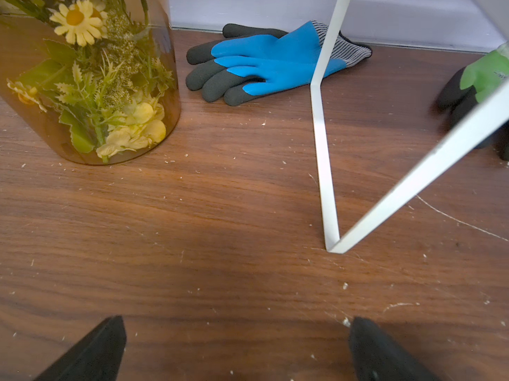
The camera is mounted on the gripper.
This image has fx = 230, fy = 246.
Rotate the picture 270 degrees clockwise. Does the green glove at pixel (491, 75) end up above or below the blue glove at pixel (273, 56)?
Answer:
above
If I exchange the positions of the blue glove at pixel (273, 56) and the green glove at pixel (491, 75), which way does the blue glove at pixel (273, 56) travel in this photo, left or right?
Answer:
right
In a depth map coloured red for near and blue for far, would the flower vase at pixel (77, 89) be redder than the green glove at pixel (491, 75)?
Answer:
yes
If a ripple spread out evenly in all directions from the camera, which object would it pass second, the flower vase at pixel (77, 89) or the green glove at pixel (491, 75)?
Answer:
the green glove
